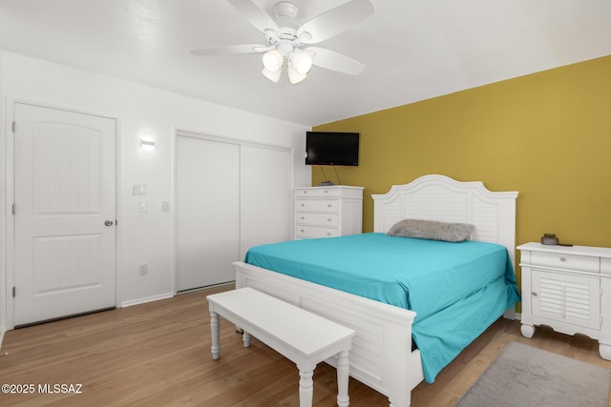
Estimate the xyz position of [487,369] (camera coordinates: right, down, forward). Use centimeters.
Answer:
(122, 111, 201)

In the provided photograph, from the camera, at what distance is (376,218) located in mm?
4117

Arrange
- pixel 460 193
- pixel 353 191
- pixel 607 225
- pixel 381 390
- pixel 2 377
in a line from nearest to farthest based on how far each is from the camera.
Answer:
pixel 381 390, pixel 2 377, pixel 607 225, pixel 460 193, pixel 353 191

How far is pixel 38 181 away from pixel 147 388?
2232 millimetres

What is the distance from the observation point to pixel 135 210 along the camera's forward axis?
3316 millimetres

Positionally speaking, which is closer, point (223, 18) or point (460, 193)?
point (223, 18)

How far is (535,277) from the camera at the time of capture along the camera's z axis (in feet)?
8.26

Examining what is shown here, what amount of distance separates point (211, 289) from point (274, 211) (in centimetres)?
148

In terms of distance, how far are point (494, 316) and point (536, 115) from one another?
196cm

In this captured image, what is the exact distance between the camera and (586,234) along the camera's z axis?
2.63 meters

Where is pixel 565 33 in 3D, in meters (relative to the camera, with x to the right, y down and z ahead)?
(1.95, -1.27, 2.25)

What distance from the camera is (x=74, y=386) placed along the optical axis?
184cm

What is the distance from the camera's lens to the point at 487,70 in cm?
287

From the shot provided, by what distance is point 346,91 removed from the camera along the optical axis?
350 cm

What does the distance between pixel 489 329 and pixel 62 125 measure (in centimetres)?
443

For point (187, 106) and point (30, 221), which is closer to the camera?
point (30, 221)

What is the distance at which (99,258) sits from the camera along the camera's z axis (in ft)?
10.2

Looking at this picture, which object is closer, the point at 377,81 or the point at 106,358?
the point at 106,358

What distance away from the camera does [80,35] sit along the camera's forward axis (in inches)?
92.4

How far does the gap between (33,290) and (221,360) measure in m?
2.03

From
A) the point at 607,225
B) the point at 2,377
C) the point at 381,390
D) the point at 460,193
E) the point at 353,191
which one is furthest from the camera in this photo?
the point at 353,191

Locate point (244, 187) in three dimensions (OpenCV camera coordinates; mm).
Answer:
(-887, -237, 4402)

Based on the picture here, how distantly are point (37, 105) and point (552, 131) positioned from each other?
4766 mm
